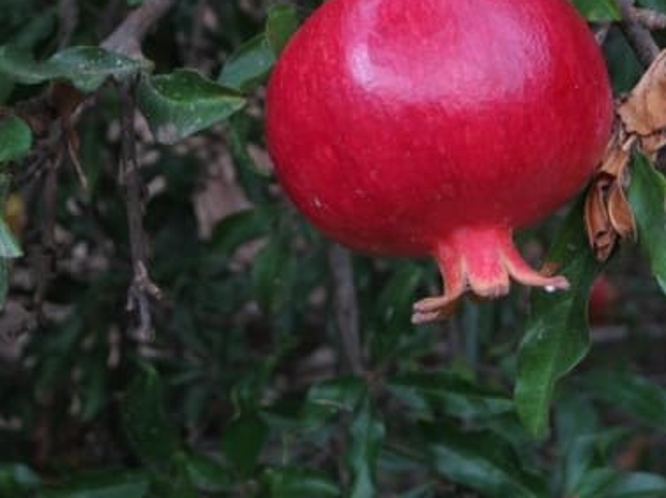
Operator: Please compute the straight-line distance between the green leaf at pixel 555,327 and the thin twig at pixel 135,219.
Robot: 12.7 centimeters
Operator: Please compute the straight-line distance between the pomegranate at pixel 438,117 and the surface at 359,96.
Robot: 2.1 centimeters
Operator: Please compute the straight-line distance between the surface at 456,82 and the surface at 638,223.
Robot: 7.4 centimeters
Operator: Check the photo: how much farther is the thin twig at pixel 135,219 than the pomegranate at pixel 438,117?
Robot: 9.7 centimeters
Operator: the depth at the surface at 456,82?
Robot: 53.1 centimeters
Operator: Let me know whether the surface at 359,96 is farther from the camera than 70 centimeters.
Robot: nope
